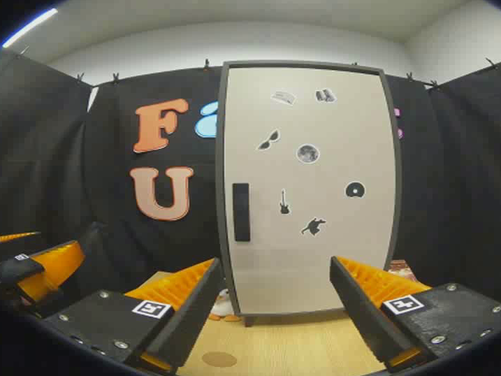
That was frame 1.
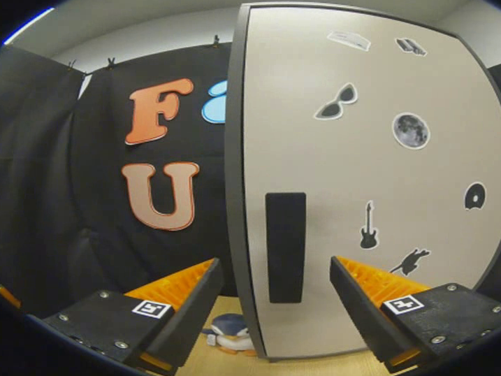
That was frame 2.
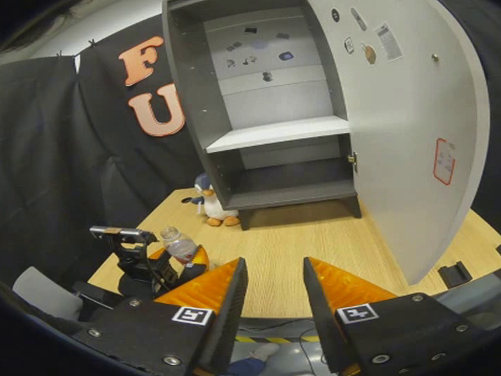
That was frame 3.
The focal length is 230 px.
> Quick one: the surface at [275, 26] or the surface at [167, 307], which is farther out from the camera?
surface at [275, 26]
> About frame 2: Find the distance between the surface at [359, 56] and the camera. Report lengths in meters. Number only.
0.202
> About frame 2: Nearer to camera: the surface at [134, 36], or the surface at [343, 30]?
surface at [343, 30]
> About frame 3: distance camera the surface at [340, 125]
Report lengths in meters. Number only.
0.568
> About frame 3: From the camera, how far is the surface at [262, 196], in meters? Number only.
0.751
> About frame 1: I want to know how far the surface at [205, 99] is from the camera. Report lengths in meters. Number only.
1.084
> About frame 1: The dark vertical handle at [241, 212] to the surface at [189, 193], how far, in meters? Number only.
0.681
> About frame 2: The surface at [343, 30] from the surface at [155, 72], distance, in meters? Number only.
0.926
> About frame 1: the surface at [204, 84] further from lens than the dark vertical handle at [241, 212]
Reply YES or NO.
YES
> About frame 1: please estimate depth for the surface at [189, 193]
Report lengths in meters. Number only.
1.078
